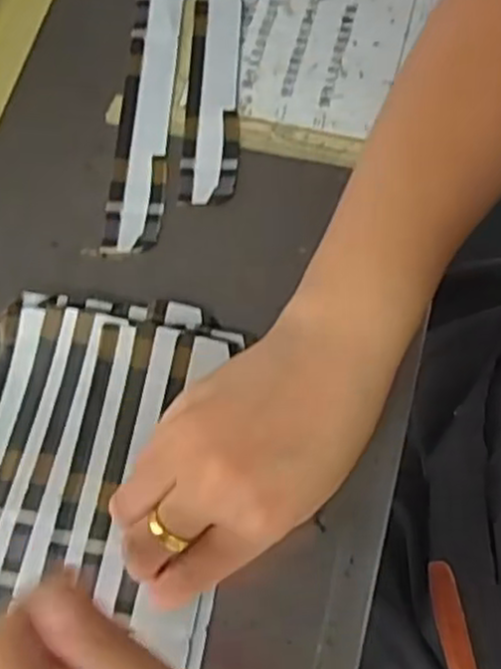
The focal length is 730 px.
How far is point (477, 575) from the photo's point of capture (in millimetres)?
410

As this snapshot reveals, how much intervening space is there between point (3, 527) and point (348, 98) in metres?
0.277

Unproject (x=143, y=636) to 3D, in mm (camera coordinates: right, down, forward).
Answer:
(-45, 128, 307)

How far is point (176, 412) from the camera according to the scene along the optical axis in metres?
0.287

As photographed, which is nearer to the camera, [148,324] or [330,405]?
[330,405]

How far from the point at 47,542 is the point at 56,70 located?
0.831 feet

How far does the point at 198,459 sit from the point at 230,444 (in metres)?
0.013

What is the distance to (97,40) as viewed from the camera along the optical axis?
0.422 metres

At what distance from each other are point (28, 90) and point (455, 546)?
1.171ft

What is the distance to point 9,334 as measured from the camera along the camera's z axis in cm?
35.1

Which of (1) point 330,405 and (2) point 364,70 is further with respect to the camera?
(2) point 364,70

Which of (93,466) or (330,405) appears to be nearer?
(330,405)

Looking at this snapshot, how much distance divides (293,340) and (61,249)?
5.95 inches

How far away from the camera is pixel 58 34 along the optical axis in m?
0.425

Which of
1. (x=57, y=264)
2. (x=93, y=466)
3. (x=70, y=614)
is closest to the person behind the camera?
(x=70, y=614)

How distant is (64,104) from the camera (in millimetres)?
407

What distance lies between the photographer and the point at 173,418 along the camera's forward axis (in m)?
0.287

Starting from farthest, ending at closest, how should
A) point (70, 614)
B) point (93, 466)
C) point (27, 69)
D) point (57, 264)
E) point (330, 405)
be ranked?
point (27, 69)
point (57, 264)
point (93, 466)
point (330, 405)
point (70, 614)

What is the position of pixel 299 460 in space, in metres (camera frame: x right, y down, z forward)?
(0.018, 0.046, 0.265)

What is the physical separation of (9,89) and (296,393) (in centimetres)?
25.8

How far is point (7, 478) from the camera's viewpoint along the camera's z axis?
13.13 inches

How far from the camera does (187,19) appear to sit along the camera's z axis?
42.2 cm

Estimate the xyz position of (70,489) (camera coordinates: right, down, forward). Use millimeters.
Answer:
(-81, 70, 331)
